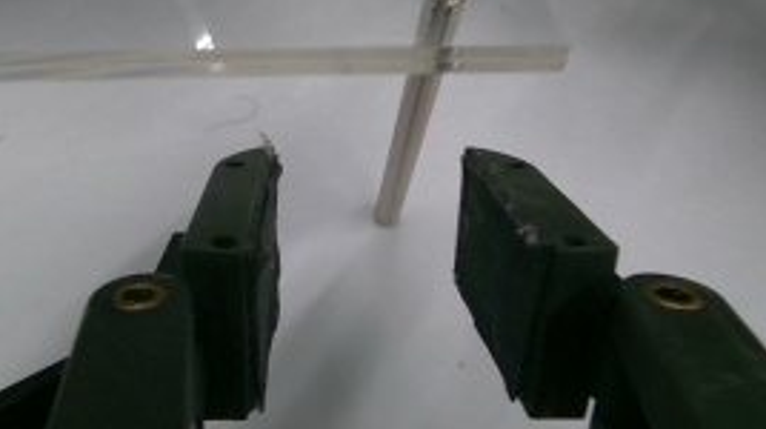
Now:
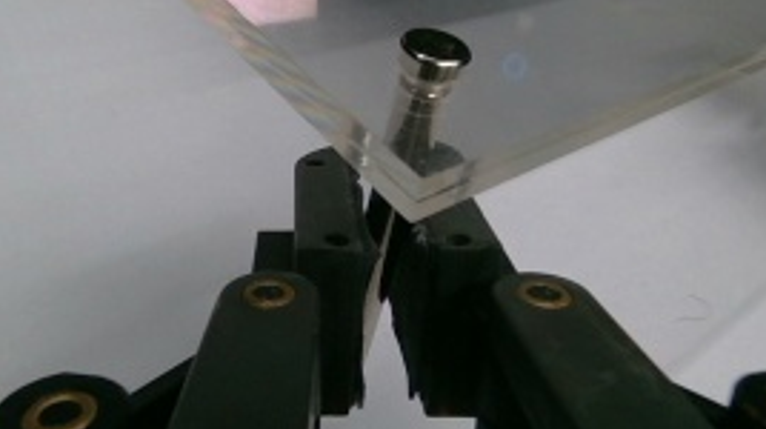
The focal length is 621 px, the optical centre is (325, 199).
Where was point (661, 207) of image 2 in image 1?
[223, 9]
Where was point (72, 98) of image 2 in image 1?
out of view
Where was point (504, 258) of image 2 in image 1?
on the gripper
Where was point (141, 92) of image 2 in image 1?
out of view
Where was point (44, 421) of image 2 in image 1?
on the gripper
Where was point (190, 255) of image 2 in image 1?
out of view
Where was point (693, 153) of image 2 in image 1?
out of view
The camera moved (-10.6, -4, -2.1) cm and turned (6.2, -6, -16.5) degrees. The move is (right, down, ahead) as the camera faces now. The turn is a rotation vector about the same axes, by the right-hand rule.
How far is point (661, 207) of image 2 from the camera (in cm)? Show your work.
Match in image 1: (223, 9)
Lens distortion: small
With the camera's turn undone = (223, 9) rotated by (-6.2, 6, 16.5) degrees = (336, 70)
Disparity in x = 336 − 661 = -325 px
Pixels from centre = 336 − 325 = 11 px
Depth = (focal length × move right − pixels from centre × move ahead) / disparity = (621 × (-10.6) − 11 × (-2.1)) / (-325) = (-6582.6 − (-23.1)) / (-325) = -6559.5 / (-325) = 20.2 cm
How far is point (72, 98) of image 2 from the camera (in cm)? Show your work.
Match in image 1: out of view, so can't triangulate
Depth ≈ 15.4 cm
